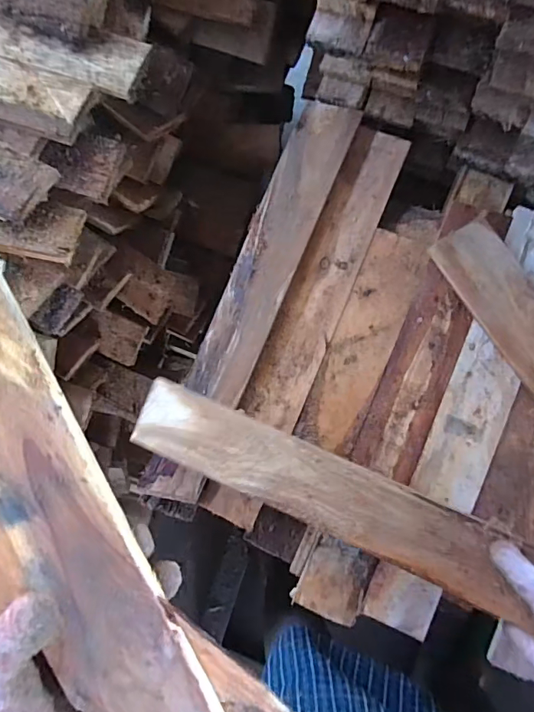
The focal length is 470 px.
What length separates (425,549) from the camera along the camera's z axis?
0.445m

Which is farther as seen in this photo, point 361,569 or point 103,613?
point 361,569

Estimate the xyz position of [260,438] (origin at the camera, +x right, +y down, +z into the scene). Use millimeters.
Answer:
(-7, 85, 482)

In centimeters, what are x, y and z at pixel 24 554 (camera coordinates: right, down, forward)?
(-13.8, 11.3, 26.7)

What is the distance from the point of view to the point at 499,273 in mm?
522

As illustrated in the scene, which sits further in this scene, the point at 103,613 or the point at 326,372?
the point at 326,372

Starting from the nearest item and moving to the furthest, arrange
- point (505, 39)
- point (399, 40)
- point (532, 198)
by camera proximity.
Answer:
1. point (505, 39)
2. point (399, 40)
3. point (532, 198)

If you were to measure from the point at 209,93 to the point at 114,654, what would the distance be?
2.411 feet

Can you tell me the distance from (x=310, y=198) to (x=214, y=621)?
918mm

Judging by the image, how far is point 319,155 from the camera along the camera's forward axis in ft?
1.833

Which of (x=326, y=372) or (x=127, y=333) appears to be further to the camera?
(x=127, y=333)

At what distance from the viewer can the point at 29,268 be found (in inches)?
20.91

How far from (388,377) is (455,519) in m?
0.166

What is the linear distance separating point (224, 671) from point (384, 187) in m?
0.513

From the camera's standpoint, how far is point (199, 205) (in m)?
0.758

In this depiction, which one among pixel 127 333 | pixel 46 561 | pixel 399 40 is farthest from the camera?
pixel 127 333

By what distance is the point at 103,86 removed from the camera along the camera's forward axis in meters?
0.510

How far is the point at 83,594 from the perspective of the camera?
268mm

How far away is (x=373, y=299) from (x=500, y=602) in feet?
1.073

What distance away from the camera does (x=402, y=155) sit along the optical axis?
569 millimetres

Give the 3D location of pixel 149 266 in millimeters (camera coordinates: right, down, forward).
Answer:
(-167, -128, 666)

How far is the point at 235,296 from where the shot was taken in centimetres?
55.7

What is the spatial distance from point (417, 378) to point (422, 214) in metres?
0.203
